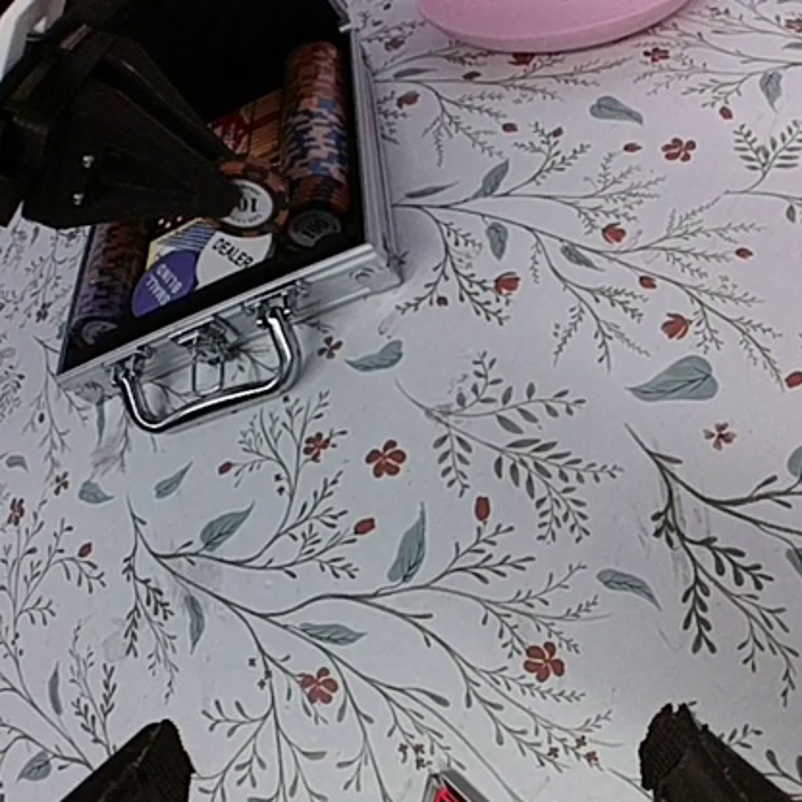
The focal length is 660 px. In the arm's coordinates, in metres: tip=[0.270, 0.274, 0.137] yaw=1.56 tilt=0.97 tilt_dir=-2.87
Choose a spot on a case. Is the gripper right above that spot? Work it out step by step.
Case: at (218, 349)
Going straight down, the gripper lands at: (564, 737)
Error right in the picture ≈ -0.150 m
Error up in the picture ≈ 0.186 m
Picture right, in the arm's axes = (cos(yaw), sin(yaw)) = (cos(1.56), sin(1.56)) = (0.011, 1.000)
Picture up, in the arm's axes = (-sin(yaw), cos(yaw)) = (-1.000, 0.011)
Move = error right × picture right + error up × picture up = -0.150 × (0.011, 1.000) + 0.186 × (-1.000, 0.011) = (-0.188, -0.148) m
Target = tip + move = (0.270, 0.274) + (-0.188, -0.148) = (0.082, 0.126) m
Distance to move = √((-0.188)² + (-0.148)²) = 0.239 m
Lined up (within 0.02 m)? 0.239 ≥ 0.02, so no
